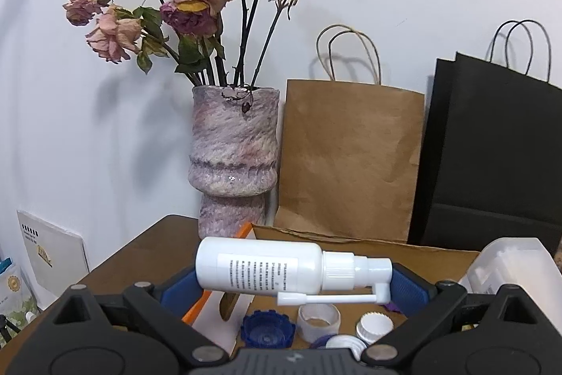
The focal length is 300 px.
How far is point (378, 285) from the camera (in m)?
0.132
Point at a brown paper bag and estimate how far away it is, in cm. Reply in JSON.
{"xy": [351, 140], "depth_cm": 40.6}
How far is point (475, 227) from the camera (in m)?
0.356
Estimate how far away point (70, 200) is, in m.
0.636
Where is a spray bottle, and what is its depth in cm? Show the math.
Location: (292, 272)
Endpoints: (291, 305), (295, 242)
Size in the image = √((295 - 291)² + (305 - 242)²) = 63 px
Physical size ≈ 2.9 cm
Distance from the camera = focal length × physical size / size in the image = 300 × 2.9 / 63 = 13.8 cm
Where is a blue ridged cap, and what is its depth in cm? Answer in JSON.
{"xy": [265, 329], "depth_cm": 27.3}
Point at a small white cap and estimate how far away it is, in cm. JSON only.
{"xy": [373, 325], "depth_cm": 29.0}
